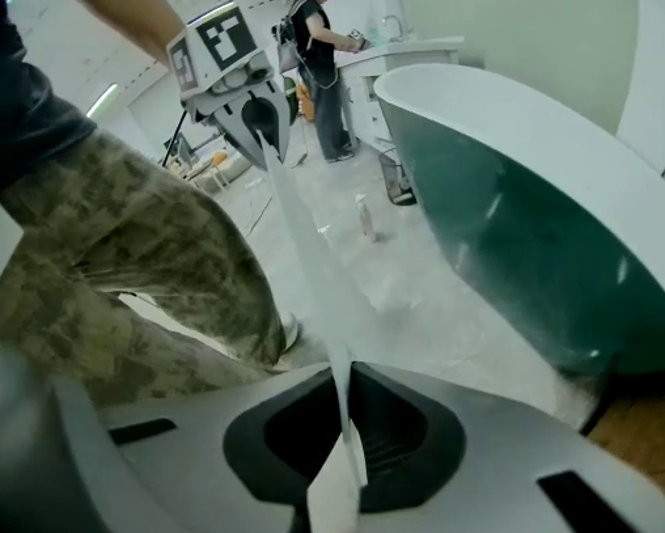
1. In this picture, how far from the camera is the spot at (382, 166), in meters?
Close to 1.007 meters.
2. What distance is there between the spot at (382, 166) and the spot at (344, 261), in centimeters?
It's about 57.0 centimeters.
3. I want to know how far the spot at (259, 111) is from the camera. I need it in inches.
Depth: 8.4 inches.
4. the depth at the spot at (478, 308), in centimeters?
Its depth is about 62.2 centimeters.
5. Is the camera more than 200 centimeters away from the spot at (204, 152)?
Yes.
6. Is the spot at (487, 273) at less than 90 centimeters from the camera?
Yes.
